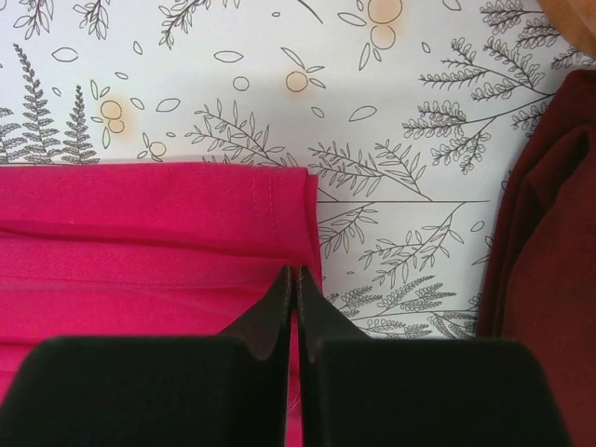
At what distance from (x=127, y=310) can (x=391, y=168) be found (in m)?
0.134

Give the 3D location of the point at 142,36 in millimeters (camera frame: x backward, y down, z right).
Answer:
(-144, -76, -62)

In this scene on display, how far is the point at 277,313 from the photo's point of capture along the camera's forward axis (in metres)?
0.095

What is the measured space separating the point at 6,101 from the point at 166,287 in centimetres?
10.3

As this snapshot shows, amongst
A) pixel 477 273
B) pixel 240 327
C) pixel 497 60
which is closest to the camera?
pixel 240 327

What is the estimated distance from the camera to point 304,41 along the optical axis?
142 millimetres

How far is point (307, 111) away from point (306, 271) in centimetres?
6.5

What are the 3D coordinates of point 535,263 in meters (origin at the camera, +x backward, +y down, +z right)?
(-0.131, 0.013, 0.086)

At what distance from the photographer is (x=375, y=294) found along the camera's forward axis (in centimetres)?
17.0

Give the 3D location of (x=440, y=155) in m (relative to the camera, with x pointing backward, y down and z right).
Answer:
(-0.151, -0.030, 0.059)

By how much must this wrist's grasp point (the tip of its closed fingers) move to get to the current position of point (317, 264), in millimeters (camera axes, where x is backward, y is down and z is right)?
(-10, -3, 10)

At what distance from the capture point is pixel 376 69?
5.63 inches

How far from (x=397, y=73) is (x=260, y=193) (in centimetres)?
7.2

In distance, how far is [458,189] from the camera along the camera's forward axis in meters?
0.155

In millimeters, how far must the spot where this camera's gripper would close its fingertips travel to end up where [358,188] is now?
45

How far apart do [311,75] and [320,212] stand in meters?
0.056

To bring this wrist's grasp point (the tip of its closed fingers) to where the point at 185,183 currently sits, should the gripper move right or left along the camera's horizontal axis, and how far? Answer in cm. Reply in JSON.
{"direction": "left", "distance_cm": 4.6}

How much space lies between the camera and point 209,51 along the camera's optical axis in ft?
0.473

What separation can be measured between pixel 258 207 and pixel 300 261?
0.096 ft

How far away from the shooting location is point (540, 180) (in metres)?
0.135

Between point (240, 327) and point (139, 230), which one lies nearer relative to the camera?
point (240, 327)

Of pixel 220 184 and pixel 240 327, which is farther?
pixel 220 184

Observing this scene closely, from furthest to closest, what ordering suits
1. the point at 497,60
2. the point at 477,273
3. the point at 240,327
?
the point at 477,273
the point at 497,60
the point at 240,327

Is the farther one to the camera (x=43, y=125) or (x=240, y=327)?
(x=43, y=125)

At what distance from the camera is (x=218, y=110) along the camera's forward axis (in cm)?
15.0

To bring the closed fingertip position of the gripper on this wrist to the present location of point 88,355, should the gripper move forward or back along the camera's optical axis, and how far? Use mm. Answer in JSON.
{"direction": "back", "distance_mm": 116}

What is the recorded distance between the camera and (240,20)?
140 mm
